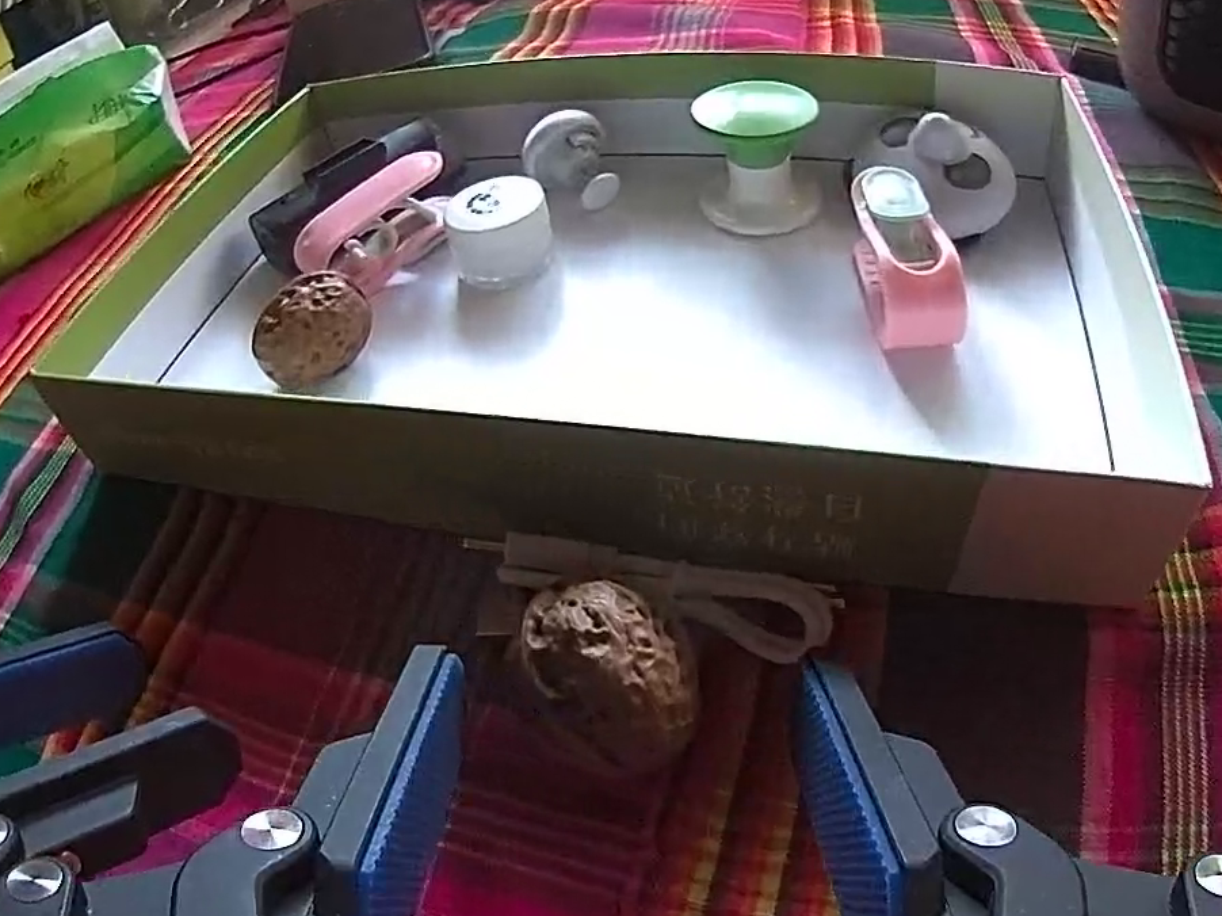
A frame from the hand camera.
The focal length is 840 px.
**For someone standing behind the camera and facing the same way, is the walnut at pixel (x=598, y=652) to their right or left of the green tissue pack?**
Right

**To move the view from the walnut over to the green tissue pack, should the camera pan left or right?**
Left

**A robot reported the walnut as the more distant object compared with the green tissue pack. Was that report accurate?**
No

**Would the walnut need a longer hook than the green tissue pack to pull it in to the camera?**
No

